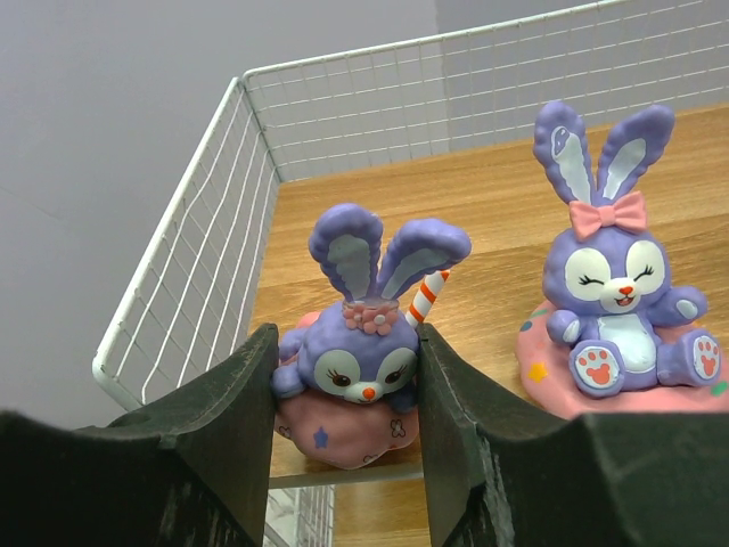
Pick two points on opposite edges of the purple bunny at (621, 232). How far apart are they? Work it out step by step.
Actual size ≈ 7.8 cm
Opposite edges: (610, 132), (639, 389)
Size in pixels = √((639 - 610)² + (389 - 132)²) = 259 px
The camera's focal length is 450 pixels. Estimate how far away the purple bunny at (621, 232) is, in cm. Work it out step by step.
Distance = focal length · actual size / size in pixels = 450 · 7.8 / 259 = 13.6 cm
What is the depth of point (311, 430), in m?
0.125
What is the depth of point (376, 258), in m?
0.107
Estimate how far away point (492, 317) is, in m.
0.182
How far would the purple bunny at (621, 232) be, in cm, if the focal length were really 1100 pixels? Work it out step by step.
Distance = focal length · actual size / size in pixels = 1100 · 7.8 / 259 = 33.1 cm
